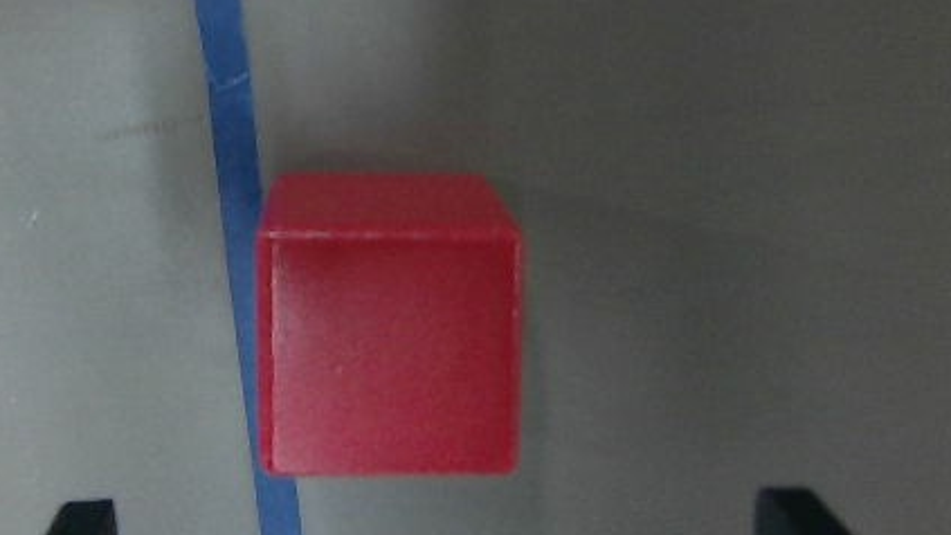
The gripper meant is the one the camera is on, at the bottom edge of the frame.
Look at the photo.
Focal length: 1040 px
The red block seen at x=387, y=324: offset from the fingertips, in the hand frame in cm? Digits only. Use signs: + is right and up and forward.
(-0.6, 2.5, 2.0)

